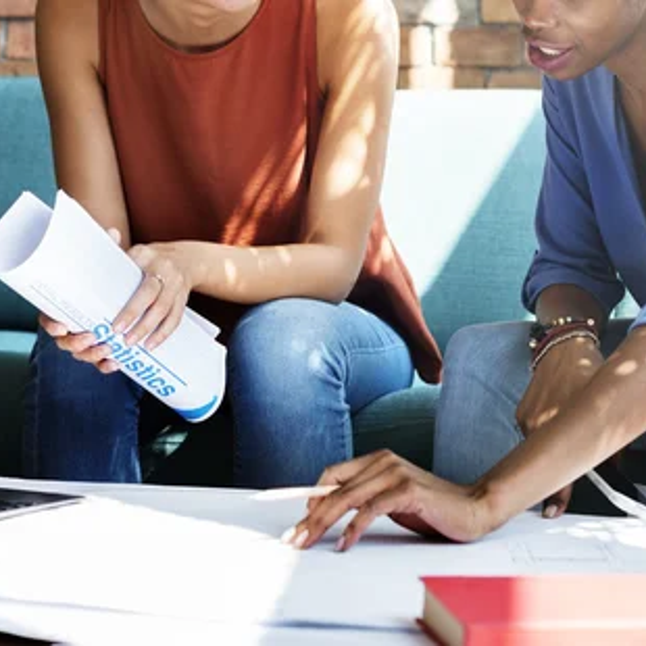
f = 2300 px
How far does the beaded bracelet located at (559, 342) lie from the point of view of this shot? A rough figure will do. Approx. 2.6 metres
